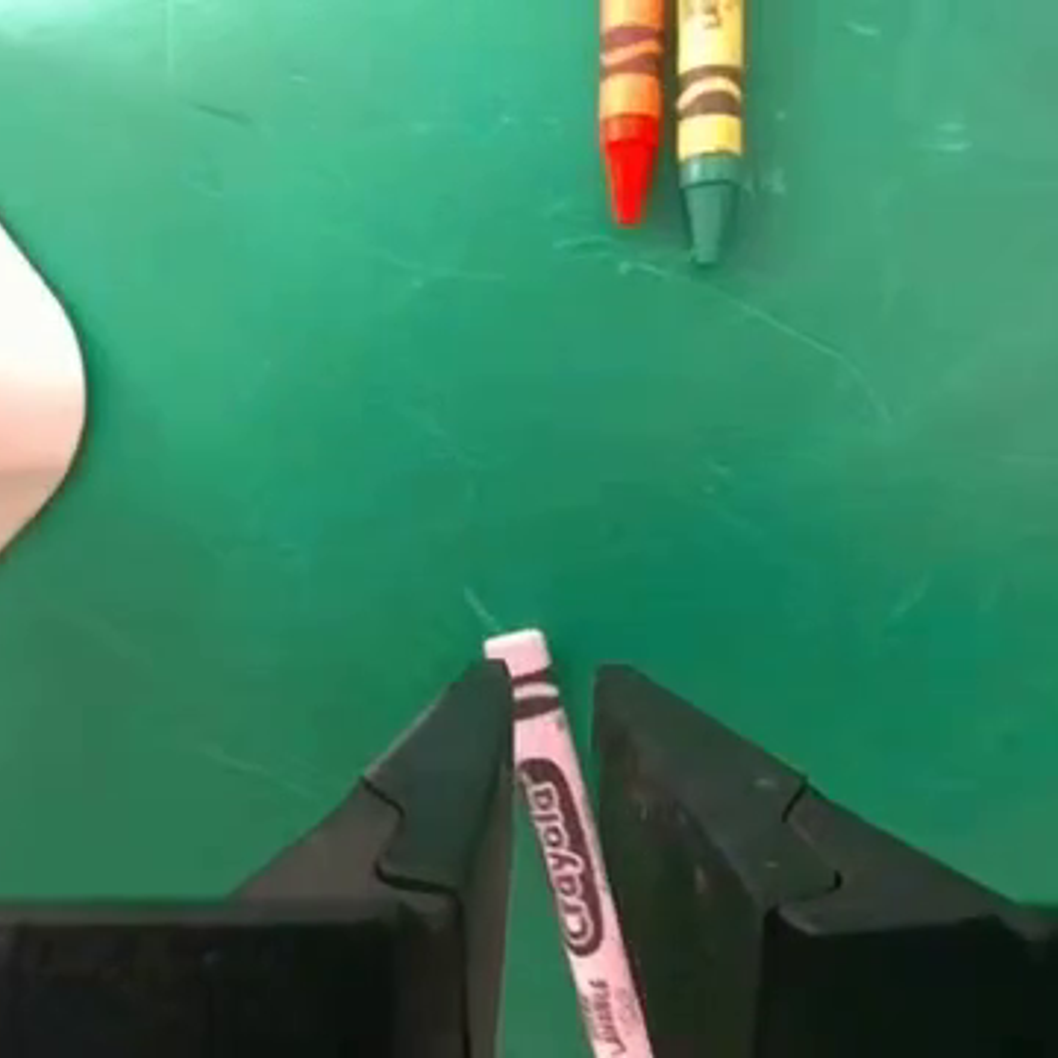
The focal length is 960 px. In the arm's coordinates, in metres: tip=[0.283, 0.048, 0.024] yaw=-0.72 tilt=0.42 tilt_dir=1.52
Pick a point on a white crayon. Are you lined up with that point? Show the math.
White crayon: at (553, 839)
Where the gripper would land: (595, 662)
Offset right in the picture ≈ -0.006 m
Offset up in the picture ≈ -0.027 m
Picture right, in the arm's axes = (cos(yaw), sin(yaw)) = (cos(-0.72), sin(-0.72)) = (0.752, -0.659)
Picture up, in the arm's axes = (-sin(yaw), cos(yaw)) = (0.659, 0.752)
Move = offset right × picture right + offset up × picture up = -0.006 × (0.752, -0.659) + (-0.027) × (0.659, 0.752) = (-0.022, -0.016) m
Goal = tip + move = (0.283, 0.048) + (-0.022, -0.016) = (0.261, 0.032) m
Length of the move = √((-0.022)² + (-0.016)²) = 0.027 m
Lined up (within 0.02 m)? 0.027 ≥ 0.02, so no
